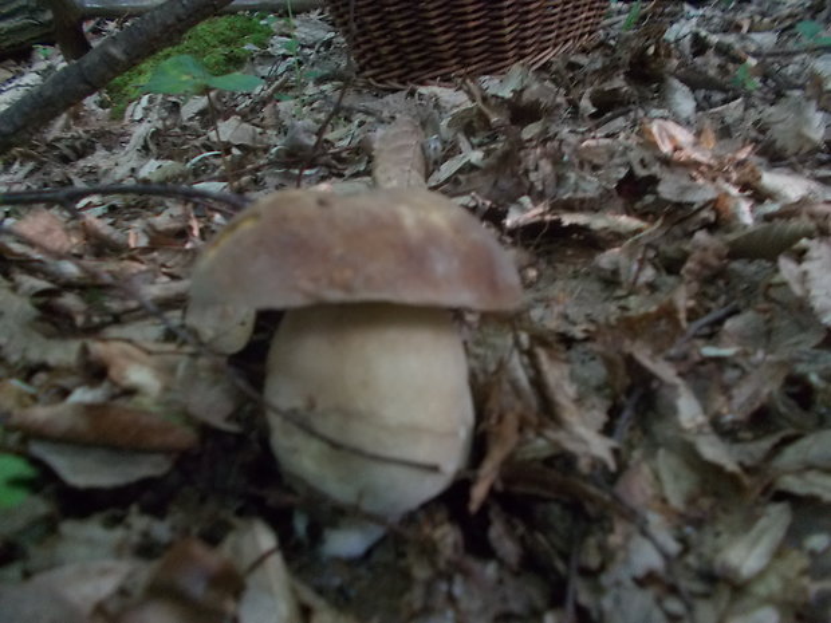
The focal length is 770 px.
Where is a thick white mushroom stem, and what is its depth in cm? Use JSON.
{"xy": [370, 402], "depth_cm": 27.5}
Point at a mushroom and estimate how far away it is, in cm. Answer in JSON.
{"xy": [363, 339], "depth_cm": 27.9}
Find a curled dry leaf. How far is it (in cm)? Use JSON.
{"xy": [103, 426], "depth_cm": 28.6}
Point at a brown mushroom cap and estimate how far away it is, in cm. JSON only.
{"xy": [357, 253], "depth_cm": 25.0}
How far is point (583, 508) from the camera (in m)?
0.29
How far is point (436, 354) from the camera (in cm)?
28.8
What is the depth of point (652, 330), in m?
0.35
